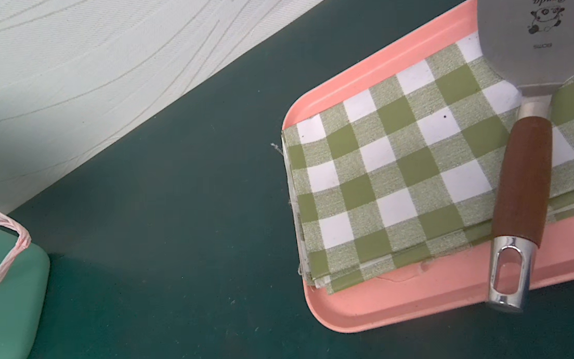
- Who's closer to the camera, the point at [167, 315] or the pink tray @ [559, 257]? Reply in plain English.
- The pink tray @ [559, 257] is nearer the lens.
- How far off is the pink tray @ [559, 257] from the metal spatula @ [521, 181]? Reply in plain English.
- ~4.4 centimetres
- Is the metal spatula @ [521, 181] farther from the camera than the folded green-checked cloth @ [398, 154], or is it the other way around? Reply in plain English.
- Farther: the folded green-checked cloth
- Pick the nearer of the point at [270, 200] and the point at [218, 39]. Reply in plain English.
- The point at [270, 200] is closest.
